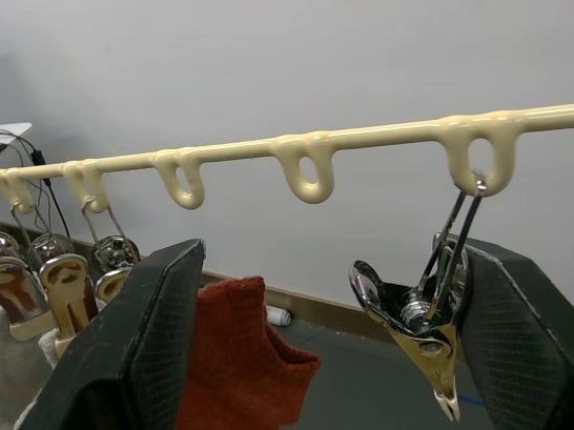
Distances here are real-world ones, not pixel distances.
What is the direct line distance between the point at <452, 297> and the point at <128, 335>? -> 2.8 inches
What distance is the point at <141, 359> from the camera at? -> 2.5 inches
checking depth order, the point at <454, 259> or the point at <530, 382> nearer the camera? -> the point at <530, 382>
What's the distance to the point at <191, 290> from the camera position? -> 3.6 inches
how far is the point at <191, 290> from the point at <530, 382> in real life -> 2.6 inches
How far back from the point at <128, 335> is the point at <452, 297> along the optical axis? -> 1.2 inches
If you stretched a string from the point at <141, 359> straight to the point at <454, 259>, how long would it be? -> 2.7 inches
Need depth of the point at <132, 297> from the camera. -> 2.9 inches
